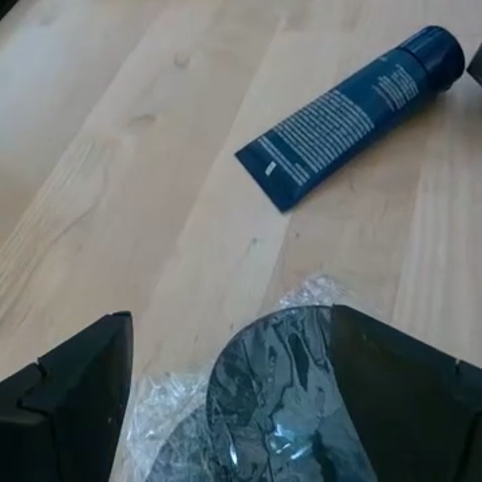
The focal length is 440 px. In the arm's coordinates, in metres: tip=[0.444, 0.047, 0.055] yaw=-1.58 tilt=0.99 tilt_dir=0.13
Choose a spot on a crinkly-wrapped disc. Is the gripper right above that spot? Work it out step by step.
Crinkly-wrapped disc: at (285, 388)
Spot straight below the gripper: (246, 377)
Offset right in the picture ≈ 0.012 m
Offset up in the picture ≈ -0.005 m
Picture right, in the arm's axes = (cos(yaw), sin(yaw)) = (cos(-1.58), sin(-1.58)) = (-0.009, -1.000)
Picture up, in the arm's axes = (-sin(yaw), cos(yaw)) = (1.000, -0.009)
Move = offset right × picture right + offset up × picture up = 0.012 × (-0.009, -1.000) + (-0.005) × (1.000, -0.009) = (-0.005, -0.012) m
Goal = tip + move = (0.444, 0.047) + (-0.005, -0.012) = (0.439, 0.035) m
Length of the move = √((-0.005)² + (-0.012)²) = 0.013 m
Lined up (within 0.02 m)? 0.013 < 0.02, so yes
